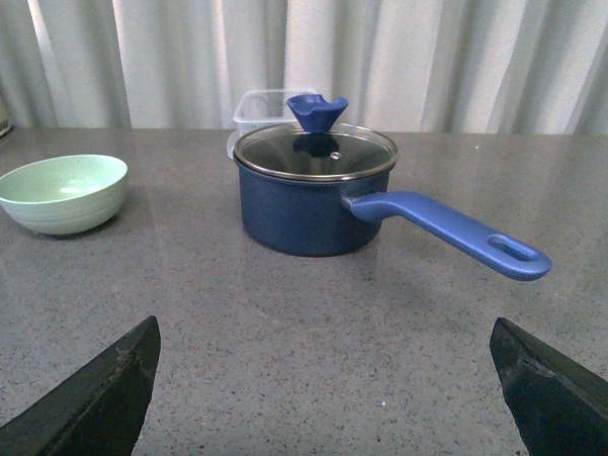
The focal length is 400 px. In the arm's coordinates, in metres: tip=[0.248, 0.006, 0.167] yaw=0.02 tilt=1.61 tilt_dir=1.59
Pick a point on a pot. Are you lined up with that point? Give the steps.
Pot: pixel (317, 199)
Where the gripper would land, going straight down: below the picture
Gap right in the picture ≈ 0.019 m
Gap up in the picture ≈ 0.256 m
Picture right, in the arm's axes = (cos(yaw), sin(yaw)) = (cos(0.02), sin(0.02)) = (1.000, 0.020)
Picture up, in the arm's axes = (-sin(yaw), cos(yaw)) = (-0.020, 1.000)
Move = gap right × picture right + gap up × picture up = 0.019 × (1.000, 0.020) + 0.256 × (-0.020, 1.000) = (0.014, 0.256) m
Goal = tip + move = (0.248, 0.006) + (0.014, 0.256) = (0.262, 0.262) m
Distance to move = √(0.014² + 0.256²) = 0.256 m
Lined up (within 0.02 m)? 0.256 ≥ 0.02, so no
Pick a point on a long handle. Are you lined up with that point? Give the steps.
Long handle: pixel (503, 253)
Where the gripper would land, going straight down: below the picture
Gap right in the picture ≈ 0.119 m
Gap up in the picture ≈ 0.125 m
Picture right, in the arm's axes = (cos(yaw), sin(yaw)) = (cos(0.02), sin(0.02)) = (1.000, 0.020)
Picture up, in the arm's axes = (-sin(yaw), cos(yaw)) = (-0.020, 1.000)
Move = gap right × picture right + gap up × picture up = 0.119 × (1.000, 0.020) + 0.125 × (-0.020, 1.000) = (0.116, 0.127) m
Goal = tip + move = (0.248, 0.006) + (0.116, 0.127) = (0.364, 0.133) m
Distance to move = √(0.116² + 0.127²) = 0.172 m
Lined up (within 0.02 m)? 0.172 ≥ 0.02, so no
